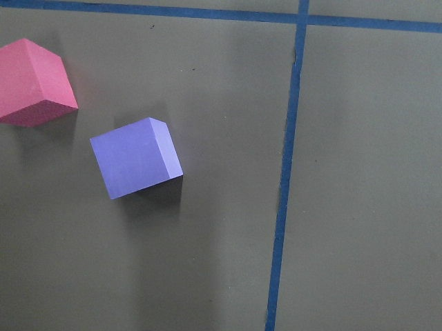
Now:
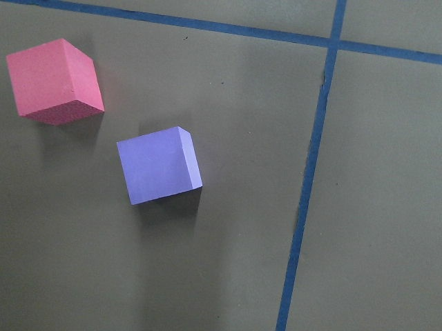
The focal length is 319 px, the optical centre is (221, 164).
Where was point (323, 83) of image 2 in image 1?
[294, 60]
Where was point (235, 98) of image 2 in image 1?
[208, 84]
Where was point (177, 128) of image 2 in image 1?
[149, 119]
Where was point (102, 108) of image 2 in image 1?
[75, 105]
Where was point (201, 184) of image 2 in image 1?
[181, 173]
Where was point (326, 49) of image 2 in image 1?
[295, 25]
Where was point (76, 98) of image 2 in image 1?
[45, 98]
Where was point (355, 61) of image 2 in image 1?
[325, 35]
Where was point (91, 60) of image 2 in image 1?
[59, 57]
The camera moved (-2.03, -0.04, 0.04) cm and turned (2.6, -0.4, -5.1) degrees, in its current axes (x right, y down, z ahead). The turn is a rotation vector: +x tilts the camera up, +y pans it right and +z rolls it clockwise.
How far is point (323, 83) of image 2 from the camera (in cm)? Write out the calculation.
Same point in image 1: (294, 60)
Lens distortion: small
With the camera's turn undone = (294, 60) rotated by (-2.6, 0.4, 5.1) degrees = (304, 82)
Parallax in x = 304 - 323 = -19 px
Pixels from centre = 304 - 221 = 83 px
Depth = (focal length * move right - pixels from centre * move ahead) / parallax = (319 * (-2.03) - 83 * 0.04) / (-19) = (-647.57 - 3.32) / (-19) = -650.89 / (-19) = 34.3 cm
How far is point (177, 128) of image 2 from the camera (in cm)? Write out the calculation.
Same point in image 1: (149, 119)
Lens distortion: small
With the camera's turn undone = (149, 119) rotated by (-2.6, 0.4, 5.1) degrees = (155, 128)
Parallax in x = 155 - 177 = -22 px
Pixels from centre = 155 - 221 = -66 px
Depth = (focal length * move right - pixels from centre * move ahead) / parallax = (319 * (-2.03) - (-66) * 0.04) / (-22) = (-647.57 - (-2.64)) / (-22) = -644.93 / (-22) = 29.3 cm
